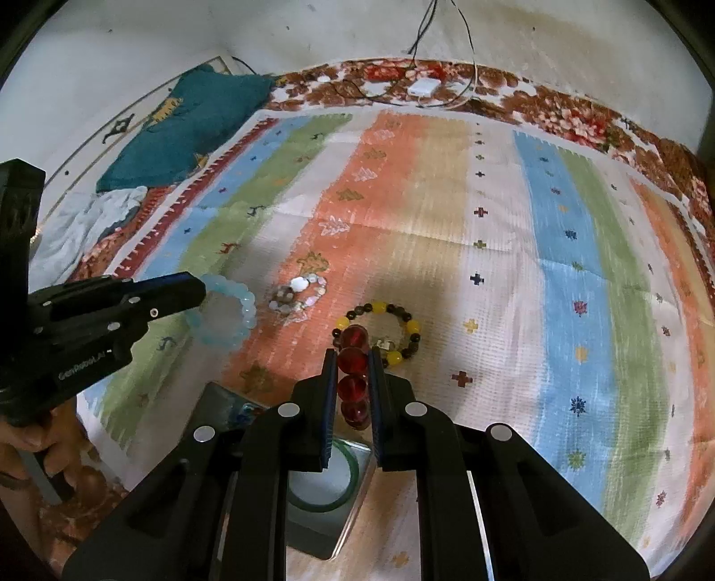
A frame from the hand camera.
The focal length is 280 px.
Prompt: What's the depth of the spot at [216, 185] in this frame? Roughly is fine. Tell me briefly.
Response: Roughly 0.48 metres.

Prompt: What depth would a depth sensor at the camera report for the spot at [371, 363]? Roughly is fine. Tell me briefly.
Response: 0.11 metres or so.

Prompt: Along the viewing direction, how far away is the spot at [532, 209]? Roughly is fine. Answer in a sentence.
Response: The spot at [532, 209] sits about 0.34 metres away.

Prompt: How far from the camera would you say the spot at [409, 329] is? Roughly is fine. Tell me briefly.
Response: Approximately 0.27 metres.

